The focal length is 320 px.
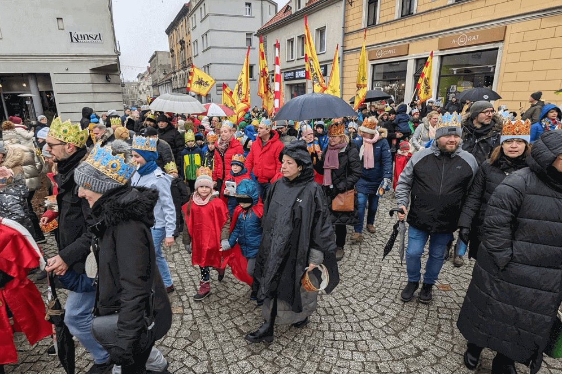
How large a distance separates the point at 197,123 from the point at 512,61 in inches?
448

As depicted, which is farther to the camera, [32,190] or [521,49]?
[521,49]

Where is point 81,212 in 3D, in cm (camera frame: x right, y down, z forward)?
(-156, 20, 236)

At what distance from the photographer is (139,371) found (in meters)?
2.00

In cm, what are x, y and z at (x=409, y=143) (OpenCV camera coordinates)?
(296, -101, 756)

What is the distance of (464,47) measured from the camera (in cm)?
1333

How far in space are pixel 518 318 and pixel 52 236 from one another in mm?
7047

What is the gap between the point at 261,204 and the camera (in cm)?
375

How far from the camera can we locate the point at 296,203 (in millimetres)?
2910

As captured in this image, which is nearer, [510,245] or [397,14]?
[510,245]

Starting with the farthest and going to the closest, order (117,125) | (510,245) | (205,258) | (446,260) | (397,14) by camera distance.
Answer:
(397,14)
(117,125)
(446,260)
(205,258)
(510,245)

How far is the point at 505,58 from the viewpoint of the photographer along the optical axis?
12061mm

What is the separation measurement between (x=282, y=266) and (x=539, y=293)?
203cm

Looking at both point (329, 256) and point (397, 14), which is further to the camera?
point (397, 14)

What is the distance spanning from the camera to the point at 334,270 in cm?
313

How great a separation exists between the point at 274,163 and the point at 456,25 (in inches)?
496

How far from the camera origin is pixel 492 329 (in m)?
2.67

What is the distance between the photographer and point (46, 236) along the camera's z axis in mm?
5817

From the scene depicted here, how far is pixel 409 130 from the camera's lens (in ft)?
29.7

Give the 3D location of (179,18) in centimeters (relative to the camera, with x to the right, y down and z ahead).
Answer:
(-1762, -2909, 5488)

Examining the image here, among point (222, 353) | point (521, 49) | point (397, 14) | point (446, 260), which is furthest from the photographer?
point (397, 14)

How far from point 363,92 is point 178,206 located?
6.11m

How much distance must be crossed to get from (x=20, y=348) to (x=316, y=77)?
23.4ft
